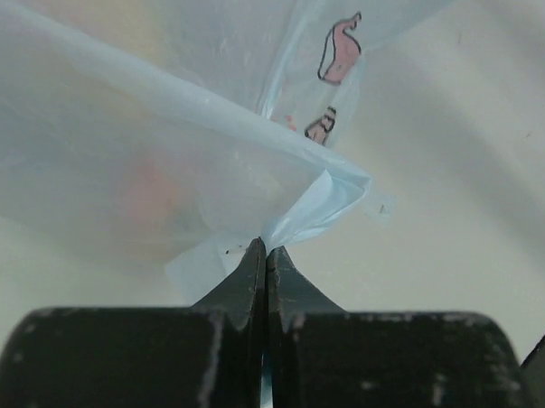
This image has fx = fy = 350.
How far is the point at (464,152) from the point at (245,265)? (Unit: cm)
36.9 centimeters
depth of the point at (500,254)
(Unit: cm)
38.1 centimeters
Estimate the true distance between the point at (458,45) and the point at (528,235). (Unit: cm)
23.5 centimeters
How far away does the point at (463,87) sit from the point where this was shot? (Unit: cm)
40.7 centimeters
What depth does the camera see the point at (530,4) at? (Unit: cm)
44.4 centimeters
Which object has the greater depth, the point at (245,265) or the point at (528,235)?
the point at (528,235)
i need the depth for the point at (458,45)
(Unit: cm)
41.5 centimeters
